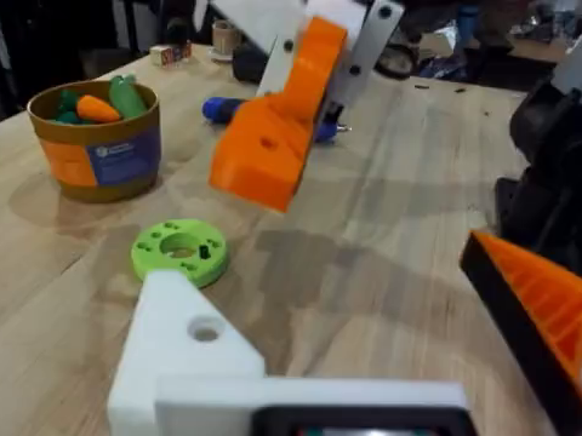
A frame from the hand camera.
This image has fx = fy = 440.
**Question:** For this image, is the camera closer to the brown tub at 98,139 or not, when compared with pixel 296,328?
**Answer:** no

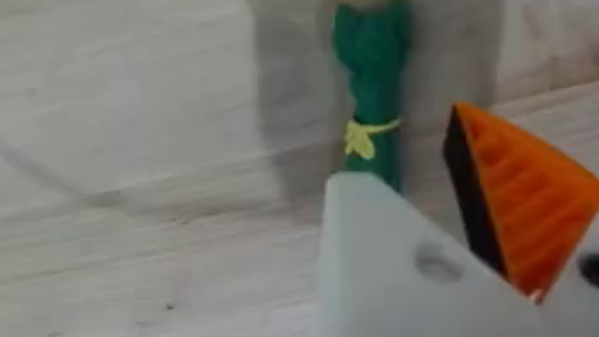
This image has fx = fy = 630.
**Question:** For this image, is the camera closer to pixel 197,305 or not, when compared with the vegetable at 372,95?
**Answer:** no

